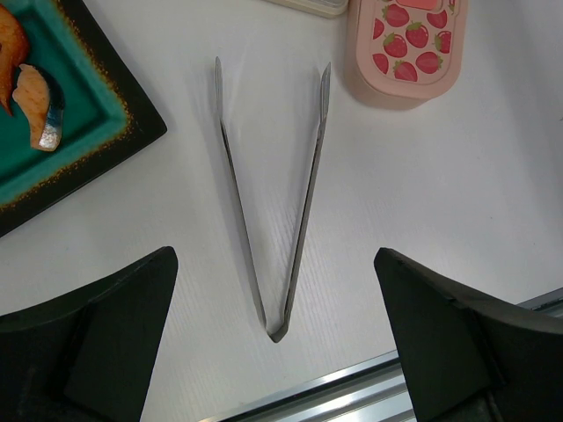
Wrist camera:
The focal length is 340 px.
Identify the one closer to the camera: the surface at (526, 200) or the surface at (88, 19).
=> The surface at (88, 19).
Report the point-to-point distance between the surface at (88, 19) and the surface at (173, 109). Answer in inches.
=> 4.1 in.
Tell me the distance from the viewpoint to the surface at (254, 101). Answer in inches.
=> 13.7 in.
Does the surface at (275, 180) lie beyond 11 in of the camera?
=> Yes.
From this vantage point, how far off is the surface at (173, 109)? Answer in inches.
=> 13.2 in.
